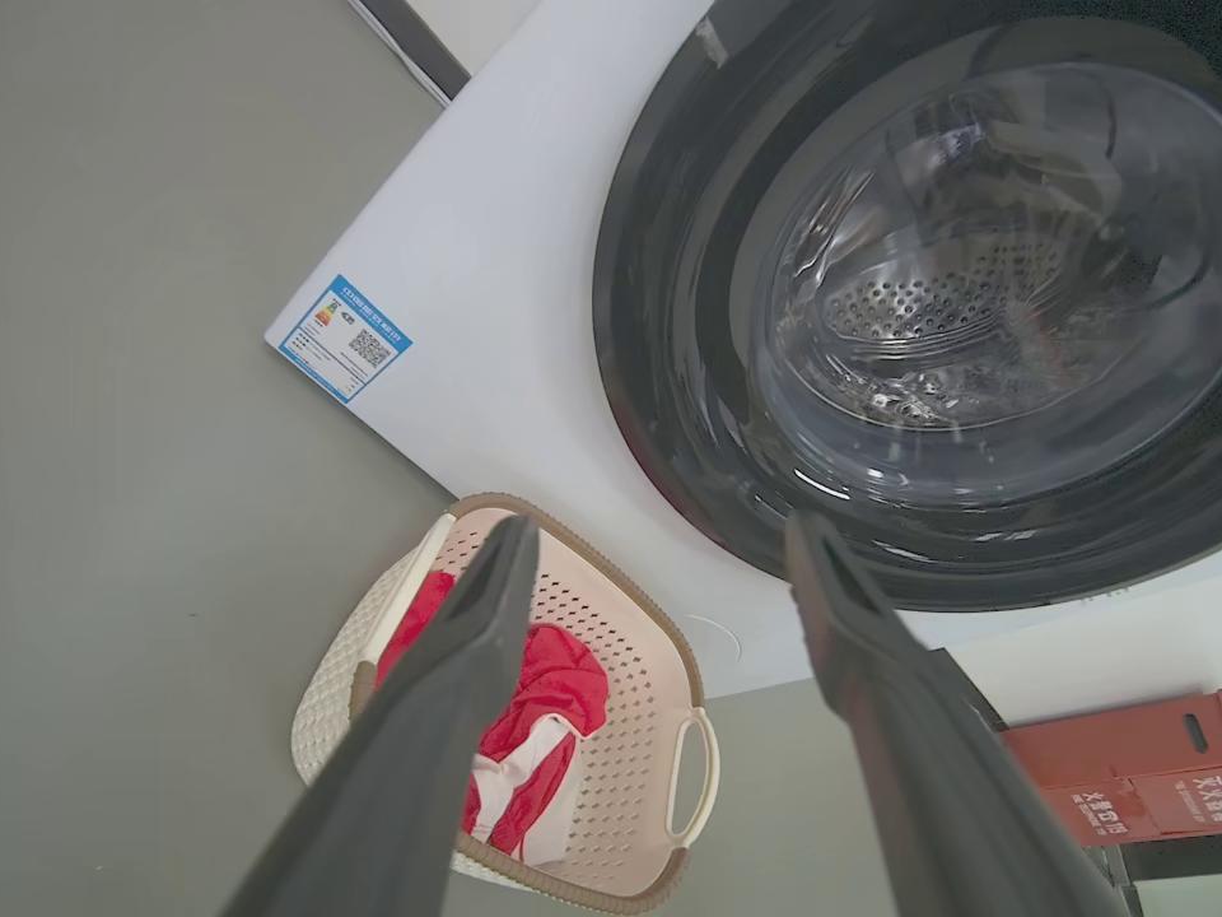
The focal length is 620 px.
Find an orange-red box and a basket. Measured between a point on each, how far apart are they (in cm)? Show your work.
Orange-red box: at (1132, 764), depth ~ 137.4 cm
Basket: at (628, 638), depth ~ 59.3 cm
Offset in the image plane ~ 123.9 cm
Depth offset = 137.4 - 59.3 = 78.1 cm
Distance = sqrt(offset in the image plane**2 + depth offset**2) = sqrt(123.9**2 + 78.1**2) = 146.5 cm
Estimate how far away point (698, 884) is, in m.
0.67
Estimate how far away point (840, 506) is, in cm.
51.4
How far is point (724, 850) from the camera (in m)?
0.72
